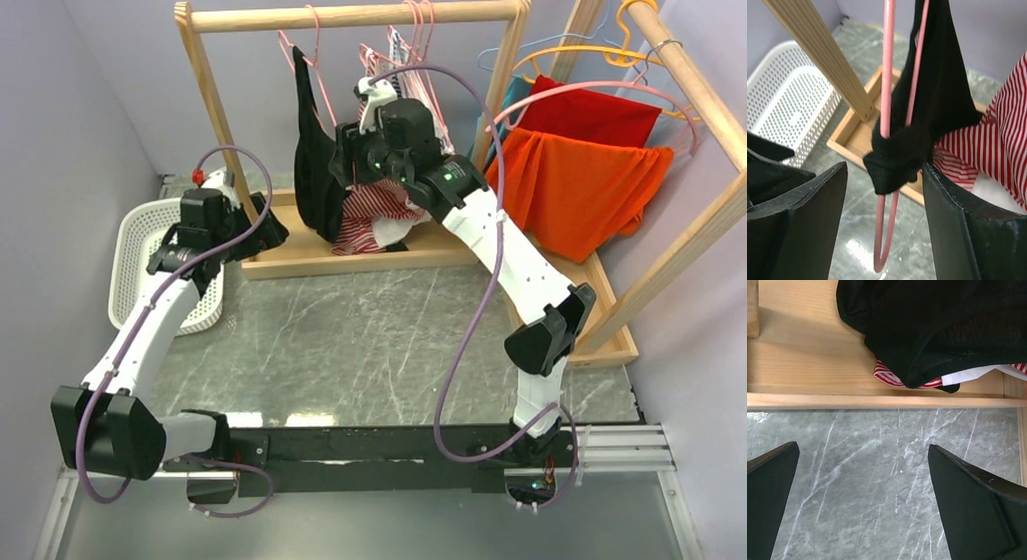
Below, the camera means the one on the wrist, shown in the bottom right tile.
my fingertips and the black hem at (x=989, y=358), less than 20 centimeters apart?
Answer: Yep.
